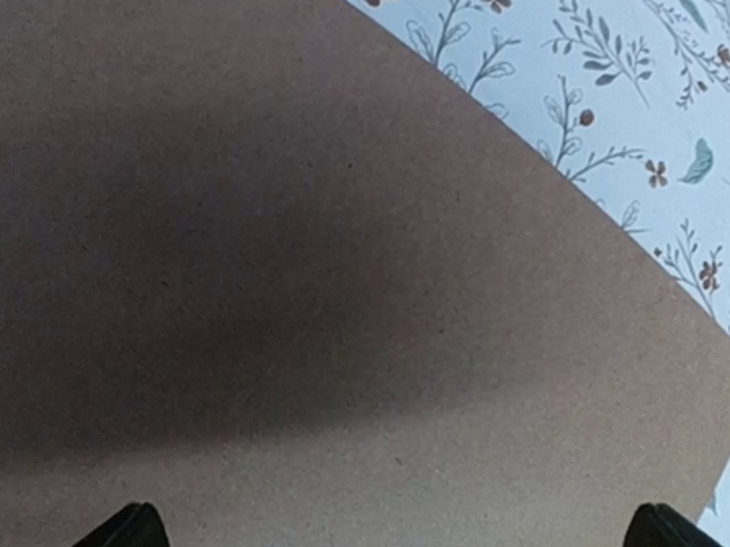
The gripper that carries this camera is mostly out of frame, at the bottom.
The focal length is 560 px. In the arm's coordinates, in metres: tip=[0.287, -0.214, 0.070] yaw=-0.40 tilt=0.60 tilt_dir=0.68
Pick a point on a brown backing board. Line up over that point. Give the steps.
Brown backing board: pixel (221, 268)
Going straight down, the gripper lands at: (328, 453)
Offset right in the image ≈ -0.030 m
Offset up in the image ≈ 0.056 m
Image right, in the arm's axes = (cos(yaw), sin(yaw)) = (cos(-0.40), sin(-0.40)) = (0.921, -0.389)
Image up, in the arm's axes = (-sin(yaw), cos(yaw)) = (0.389, 0.921)
Move = offset right · image right + offset up · image up = -0.030 · (0.921, -0.389) + 0.056 · (0.389, 0.921) = (-0.006, 0.063) m
Goal = tip + move = (0.287, -0.214) + (-0.006, 0.063) = (0.281, -0.151) m
Distance to move = √((-0.006)² + 0.063²) = 0.063 m
Already lined up (within 0.02 m)? 0.063 ≥ 0.02, so no
